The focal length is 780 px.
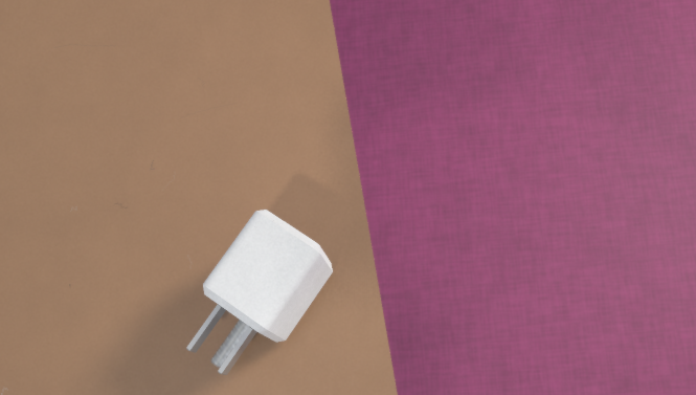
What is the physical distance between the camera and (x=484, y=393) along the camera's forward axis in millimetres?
1012

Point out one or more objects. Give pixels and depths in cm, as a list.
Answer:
- plug (263, 285): 24.0 cm

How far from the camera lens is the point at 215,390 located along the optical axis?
267mm

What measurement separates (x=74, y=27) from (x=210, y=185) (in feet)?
0.296

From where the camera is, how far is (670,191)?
1.060 metres

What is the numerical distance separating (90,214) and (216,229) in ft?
0.159

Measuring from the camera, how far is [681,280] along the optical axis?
1025mm

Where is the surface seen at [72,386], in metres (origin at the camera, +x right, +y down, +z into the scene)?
(-0.096, 0.066, 0.273)

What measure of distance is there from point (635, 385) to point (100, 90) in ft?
2.876

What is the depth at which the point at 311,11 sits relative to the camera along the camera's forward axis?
30.5 cm

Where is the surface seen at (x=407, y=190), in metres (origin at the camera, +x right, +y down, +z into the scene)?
(0.084, -0.010, 1.103)

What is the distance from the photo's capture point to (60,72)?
31.0cm

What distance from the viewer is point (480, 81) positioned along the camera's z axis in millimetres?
1137

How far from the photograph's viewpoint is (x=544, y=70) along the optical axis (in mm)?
1131

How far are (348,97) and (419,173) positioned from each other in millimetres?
158
